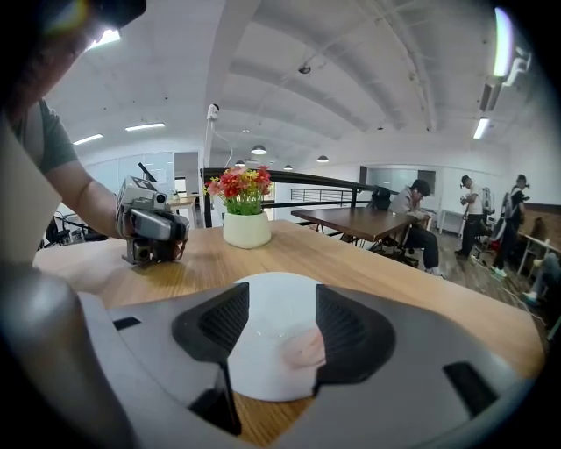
Prompt: At what distance from the camera does the plate located at <267, 312> appear?
Response: The plate located at <267, 312> sits about 13 cm away.

Prompt: is the surface at <346, 128> nearer to camera compared to the surface at <224, 232>
Answer yes or no.
Response: No

Prompt: Kindly provide the distance between the plate located at <267, 312> and the surface at <266, 116>.
Response: The distance is about 542 cm.

Prompt: What is the distance between the camera and the surface at <386, 146>?
Response: I'd say 435 cm.

Prompt: Out of the surface at <266, 116> and the surface at <356, 143>, which one is the farther away?
Response: That's the surface at <356, 143>.

Prompt: Depth check: which is nearer the camera, the surface at <261, 230> or the surface at <179, 292>?
Response: Pretty sure it's the surface at <179, 292>.

